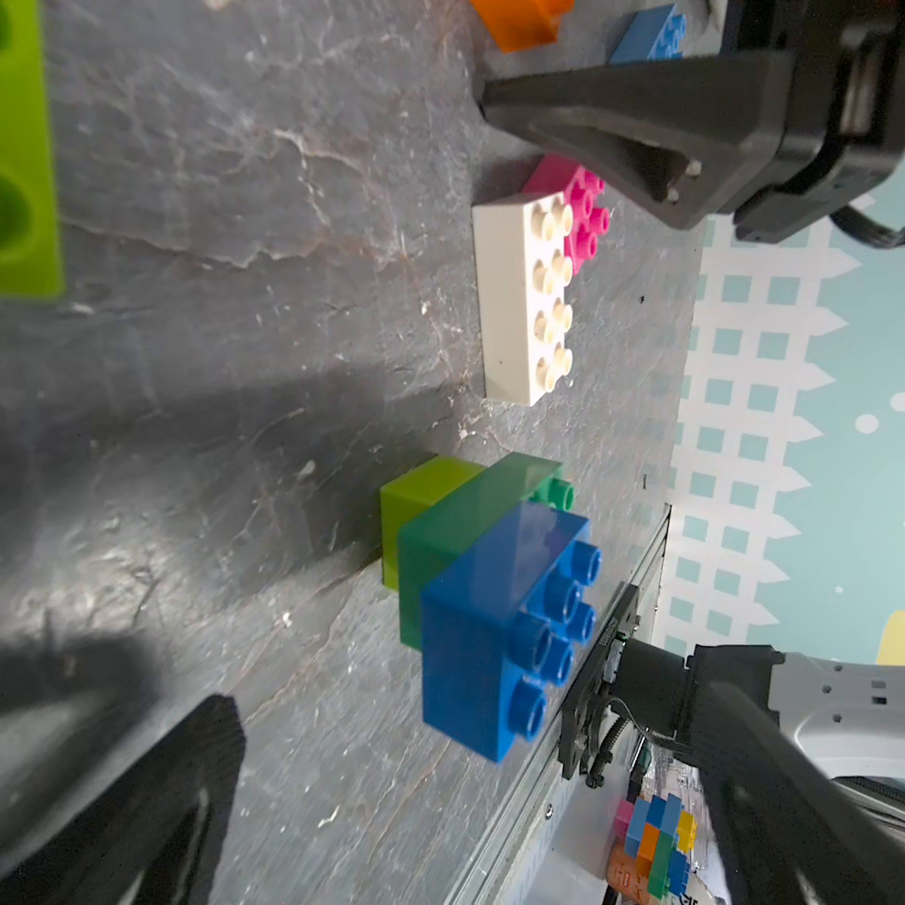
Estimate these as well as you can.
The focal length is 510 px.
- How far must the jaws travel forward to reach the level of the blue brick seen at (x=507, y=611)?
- Still 15 millimetres.
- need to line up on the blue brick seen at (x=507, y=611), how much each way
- 9 millimetres right and 12 millimetres up should do it.
